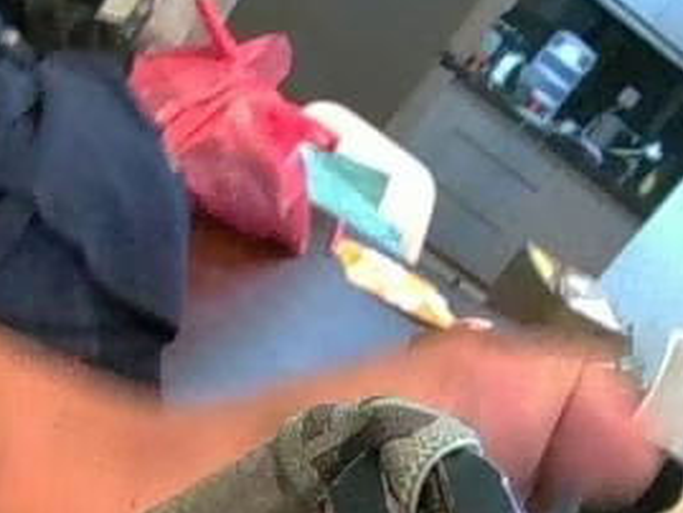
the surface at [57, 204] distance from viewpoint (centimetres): 41.5
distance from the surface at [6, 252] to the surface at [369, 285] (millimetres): 632
